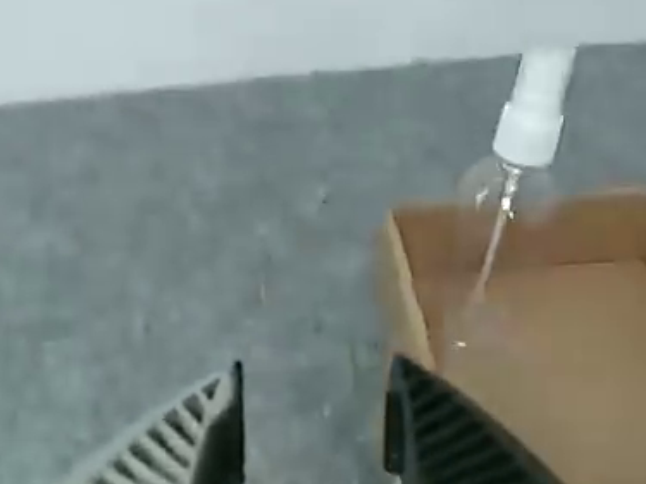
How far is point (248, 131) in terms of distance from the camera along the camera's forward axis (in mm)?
404

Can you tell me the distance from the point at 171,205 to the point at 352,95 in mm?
119

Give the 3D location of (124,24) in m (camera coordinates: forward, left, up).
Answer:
(0.430, 0.108, 0.118)

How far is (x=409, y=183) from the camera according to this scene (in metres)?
0.38

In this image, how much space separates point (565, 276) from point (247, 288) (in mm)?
144

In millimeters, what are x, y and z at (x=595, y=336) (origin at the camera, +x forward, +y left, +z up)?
(332, -117, -41)

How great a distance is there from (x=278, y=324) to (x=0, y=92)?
21.0 cm

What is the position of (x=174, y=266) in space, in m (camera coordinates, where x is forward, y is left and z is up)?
(0.352, 0.067, -0.011)

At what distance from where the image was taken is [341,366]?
323mm

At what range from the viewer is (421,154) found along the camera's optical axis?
0.40 metres

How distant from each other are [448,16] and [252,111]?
0.13m

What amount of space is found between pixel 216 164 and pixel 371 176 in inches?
3.05

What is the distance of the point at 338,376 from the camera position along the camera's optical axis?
32.0 centimetres

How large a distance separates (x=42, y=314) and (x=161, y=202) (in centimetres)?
7.6

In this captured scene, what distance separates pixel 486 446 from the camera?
0.322 feet

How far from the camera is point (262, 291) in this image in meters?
0.34

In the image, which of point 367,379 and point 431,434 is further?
point 367,379

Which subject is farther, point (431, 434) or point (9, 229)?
point (9, 229)

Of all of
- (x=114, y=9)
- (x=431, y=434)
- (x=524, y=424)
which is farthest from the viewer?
(x=114, y=9)

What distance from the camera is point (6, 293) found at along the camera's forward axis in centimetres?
34.2

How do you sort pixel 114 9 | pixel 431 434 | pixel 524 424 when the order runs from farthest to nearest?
pixel 114 9 > pixel 524 424 > pixel 431 434

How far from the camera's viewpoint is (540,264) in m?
0.35
